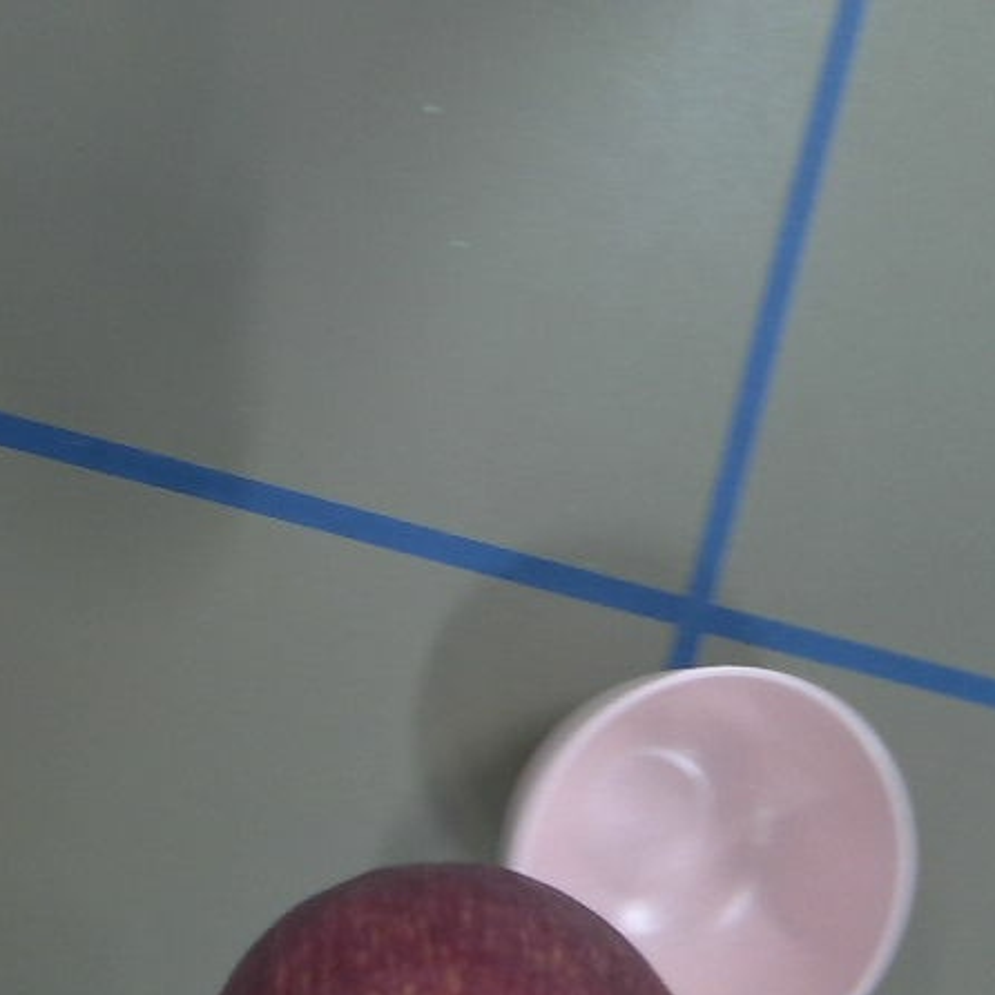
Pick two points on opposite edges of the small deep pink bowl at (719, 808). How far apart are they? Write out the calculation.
Actual span ≈ 12.3 cm
Edges: (589, 703), (882, 974)
Span in the image = √((882 - 589)² + (974 - 703)²) = 399 px
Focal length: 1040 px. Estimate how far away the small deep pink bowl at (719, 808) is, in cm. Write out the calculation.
Depth = focal length · actual span / span in the image = 1040 · 12.3 / 399 = 32.1 cm
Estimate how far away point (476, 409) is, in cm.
34.1
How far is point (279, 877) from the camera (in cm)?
33.7
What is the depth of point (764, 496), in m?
0.355
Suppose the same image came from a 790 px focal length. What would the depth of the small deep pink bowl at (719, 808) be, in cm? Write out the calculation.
Depth = focal length · actual span / span in the image = 790 · 12.3 / 399 = 24.4 cm
